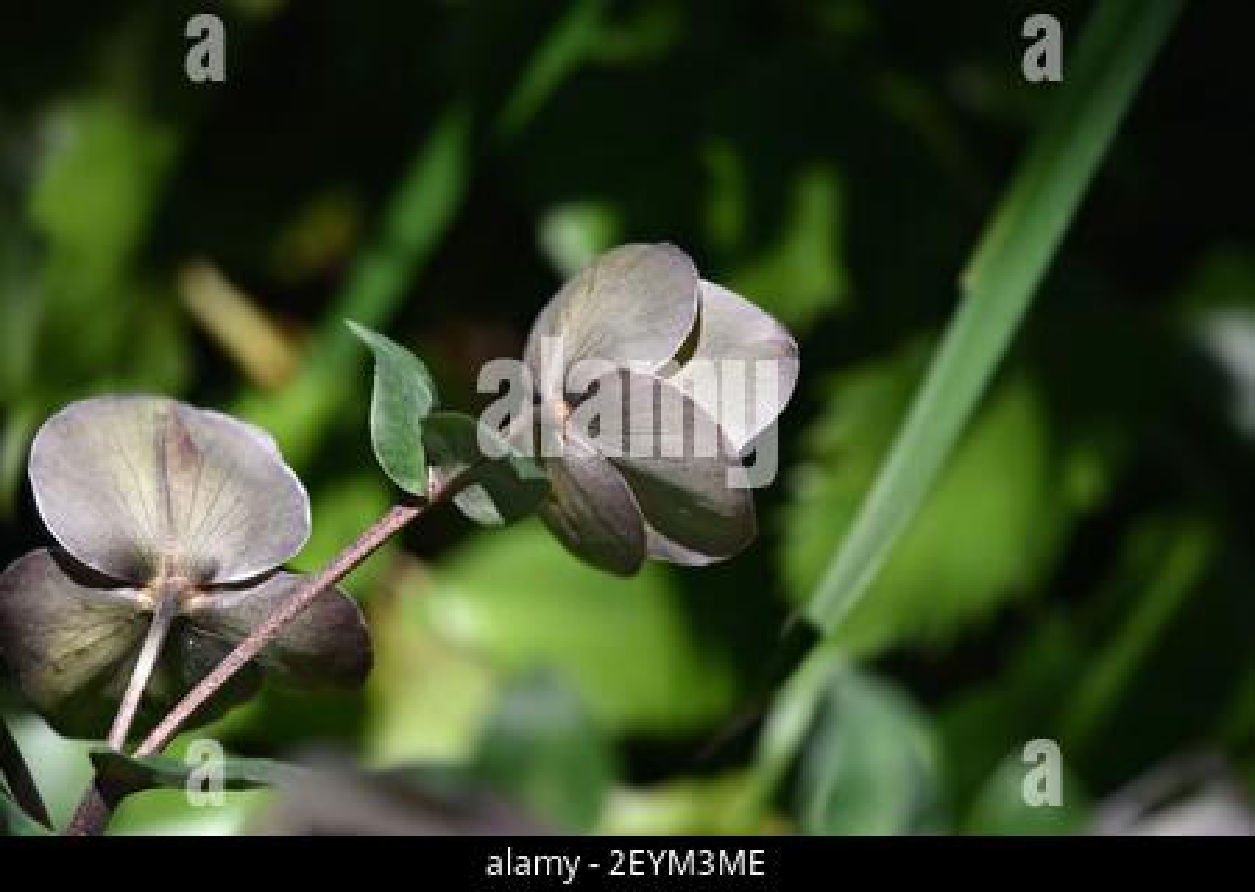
Let me know the depth of the hellebore flower at [653, 408].
Answer:
About 15.3 in
Let me know the depth of the small green leaflet at [185, 773].
Answer:
About 14.5 in
Let me know the depth of the rounded petal at [165, 491].
Answer:
About 15.5 in
Let me know the depth of the hairy stem at [249, 650].
Answer:
About 14.8 in
Could you tell me the width of the hellebore flower at [653, 408]?
Answer:
About 1.5 in
